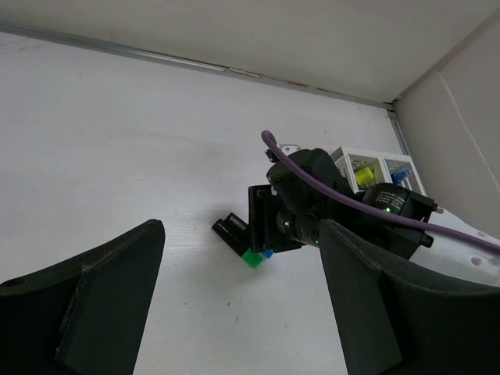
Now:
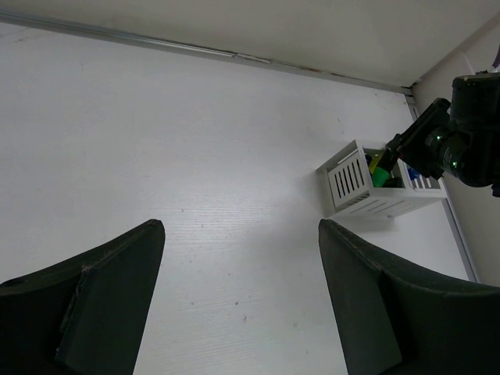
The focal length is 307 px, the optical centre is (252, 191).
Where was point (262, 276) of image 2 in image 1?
[254, 277]
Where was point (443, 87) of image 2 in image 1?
[421, 102]
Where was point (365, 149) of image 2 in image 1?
[350, 155]
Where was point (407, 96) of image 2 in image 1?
[389, 111]
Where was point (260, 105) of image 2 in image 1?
[250, 116]
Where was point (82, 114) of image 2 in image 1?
[79, 119]
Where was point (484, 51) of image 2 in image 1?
[456, 70]
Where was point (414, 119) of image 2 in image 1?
[396, 132]
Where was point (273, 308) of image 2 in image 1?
[265, 309]
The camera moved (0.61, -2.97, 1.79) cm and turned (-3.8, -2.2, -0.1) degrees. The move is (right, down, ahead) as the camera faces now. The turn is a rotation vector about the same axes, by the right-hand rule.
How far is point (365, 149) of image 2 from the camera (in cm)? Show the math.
Same point in image 1: (350, 155)
Lens distortion: small
Without the rotation = (350, 155) rotated by (3.8, 2.2, 0.1) degrees = (364, 134)
Shift in y = 134 − 149 = -15 px
Pixels from centre = 134 − 191 = -57 px
Depth = (focal length × move down − pixels from centre × move ahead) / shift = (307 × (-2.97) − (-57) × 1.79) / (-15) = (-911.79 − (-102.03)) / (-15) = -809.76 / (-15) = 54.0 cm
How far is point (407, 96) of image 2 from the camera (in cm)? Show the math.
Same point in image 1: (389, 111)
Lens distortion: small
Without the rotation = (389, 111) rotated by (3.8, 2.2, 0.1) degrees = (406, 87)
Shift in y = 87 − 96 = -9 px, too small to triangulate
Estimated depth ≈ 87.7 cm
